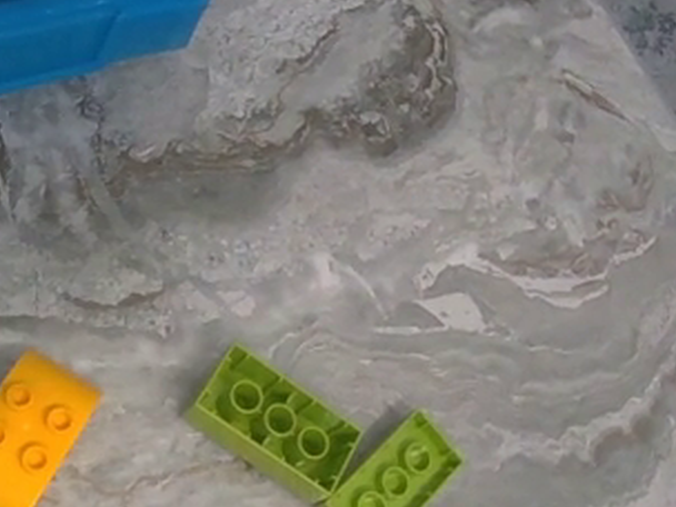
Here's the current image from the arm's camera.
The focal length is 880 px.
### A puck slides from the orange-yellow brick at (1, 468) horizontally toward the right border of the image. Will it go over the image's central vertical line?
yes

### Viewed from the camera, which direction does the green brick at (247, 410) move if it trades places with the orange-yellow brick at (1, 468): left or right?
left

